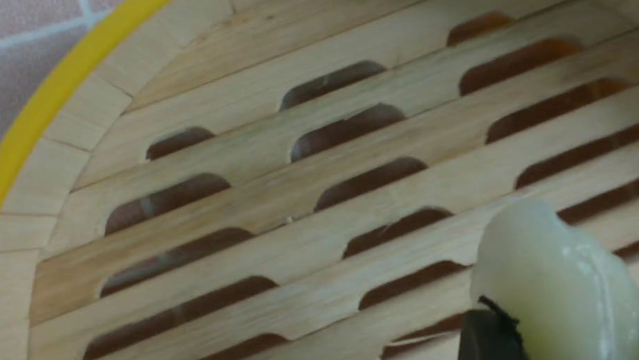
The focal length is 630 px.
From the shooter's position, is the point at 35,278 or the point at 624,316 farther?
the point at 35,278

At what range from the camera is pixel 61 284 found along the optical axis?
0.187 meters

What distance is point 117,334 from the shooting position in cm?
18.7

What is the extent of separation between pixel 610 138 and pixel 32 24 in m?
0.188

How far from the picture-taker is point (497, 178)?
19.2cm

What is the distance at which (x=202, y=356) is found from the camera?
7.19 inches

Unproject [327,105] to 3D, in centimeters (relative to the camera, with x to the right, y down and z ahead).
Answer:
(0.3, -2.3, 19.7)

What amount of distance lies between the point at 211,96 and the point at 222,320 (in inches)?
2.69

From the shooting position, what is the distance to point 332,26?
7.84 inches

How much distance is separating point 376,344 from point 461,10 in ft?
0.350

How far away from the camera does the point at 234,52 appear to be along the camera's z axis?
198 mm

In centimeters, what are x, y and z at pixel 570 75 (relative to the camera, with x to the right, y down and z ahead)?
(7.9, -3.3, 19.9)

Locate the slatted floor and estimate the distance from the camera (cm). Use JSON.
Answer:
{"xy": [309, 242], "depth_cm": 18.9}

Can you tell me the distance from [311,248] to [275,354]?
3.2cm

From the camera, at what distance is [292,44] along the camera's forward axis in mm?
199

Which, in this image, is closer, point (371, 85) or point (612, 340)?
point (612, 340)

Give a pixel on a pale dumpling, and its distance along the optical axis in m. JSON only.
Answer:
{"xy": [563, 304], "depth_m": 0.104}

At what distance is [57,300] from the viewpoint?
18.6 cm
